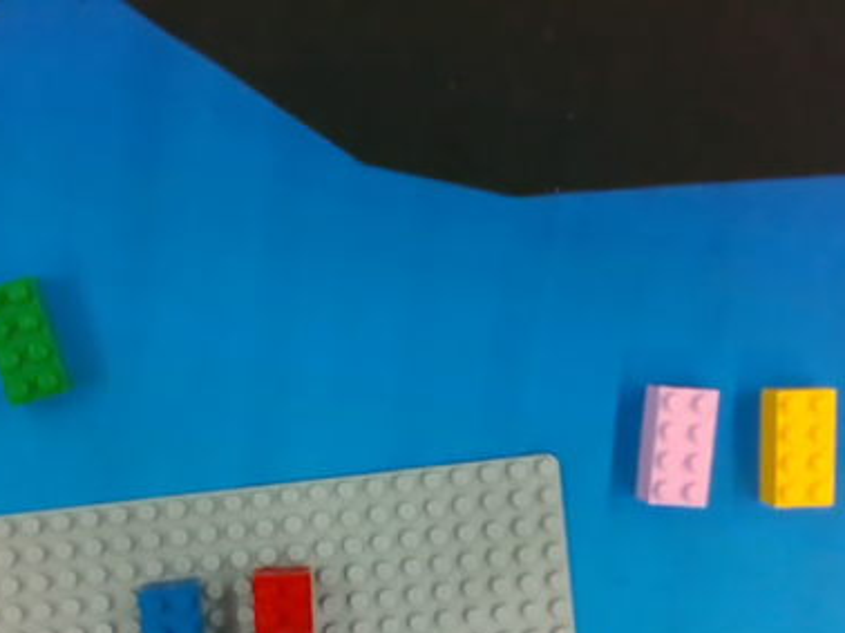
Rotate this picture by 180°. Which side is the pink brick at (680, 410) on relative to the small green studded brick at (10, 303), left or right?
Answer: left
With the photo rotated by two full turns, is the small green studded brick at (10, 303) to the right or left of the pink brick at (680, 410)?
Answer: left
